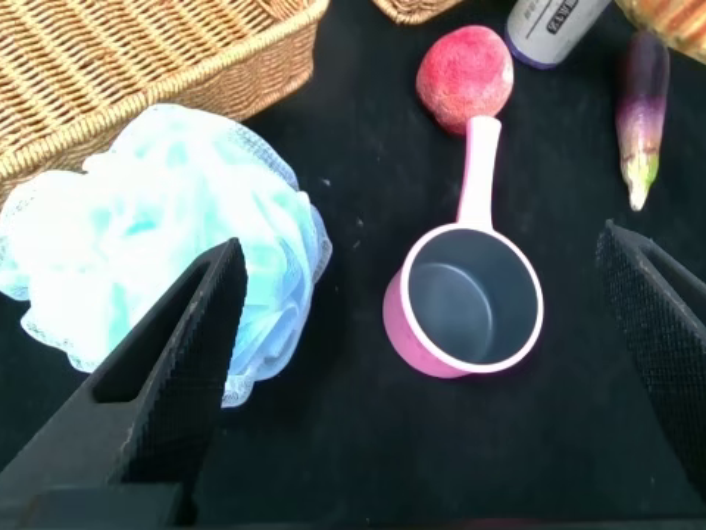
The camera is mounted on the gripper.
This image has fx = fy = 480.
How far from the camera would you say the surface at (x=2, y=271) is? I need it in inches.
8.0

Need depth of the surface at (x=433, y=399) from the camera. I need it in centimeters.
29.5

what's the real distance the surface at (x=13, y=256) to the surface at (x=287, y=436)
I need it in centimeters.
15.8

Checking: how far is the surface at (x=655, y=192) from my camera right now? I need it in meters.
0.395

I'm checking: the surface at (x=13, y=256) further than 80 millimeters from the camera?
Yes.

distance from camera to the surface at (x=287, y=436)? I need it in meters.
0.270

